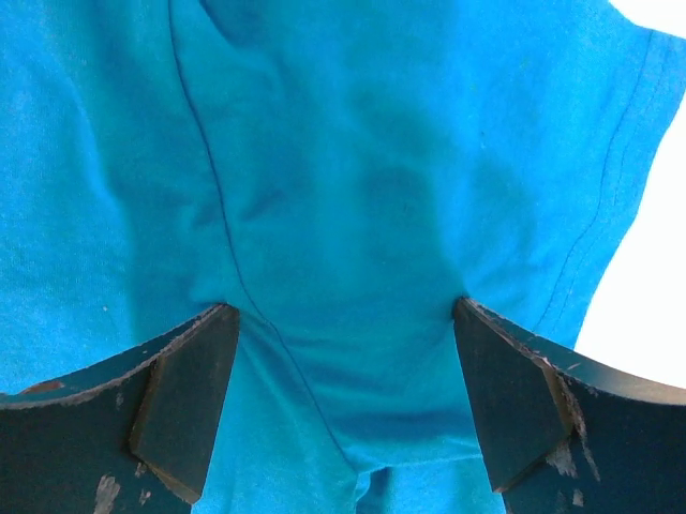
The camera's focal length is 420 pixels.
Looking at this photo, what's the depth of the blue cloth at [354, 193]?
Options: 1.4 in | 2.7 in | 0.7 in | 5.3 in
5.3 in
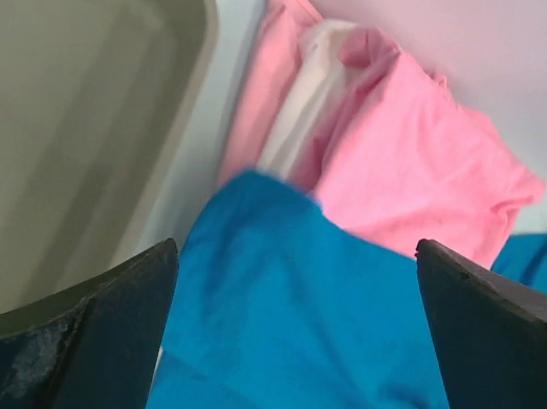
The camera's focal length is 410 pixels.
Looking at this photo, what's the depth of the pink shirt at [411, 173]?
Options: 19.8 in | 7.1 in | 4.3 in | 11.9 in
11.9 in
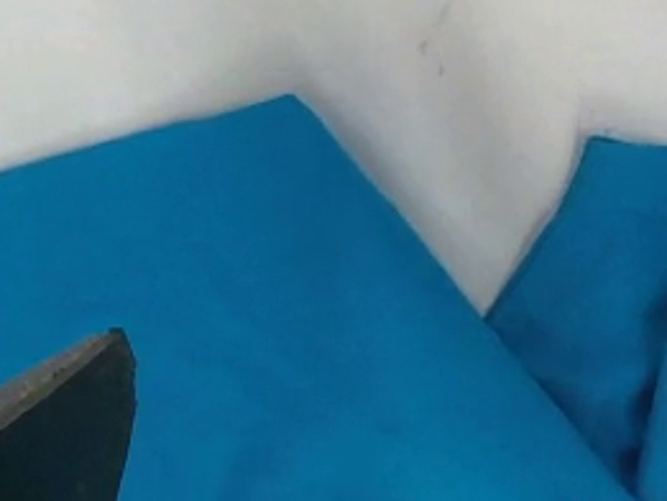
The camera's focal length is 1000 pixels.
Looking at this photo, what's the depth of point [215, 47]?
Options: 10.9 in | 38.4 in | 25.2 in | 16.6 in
10.9 in
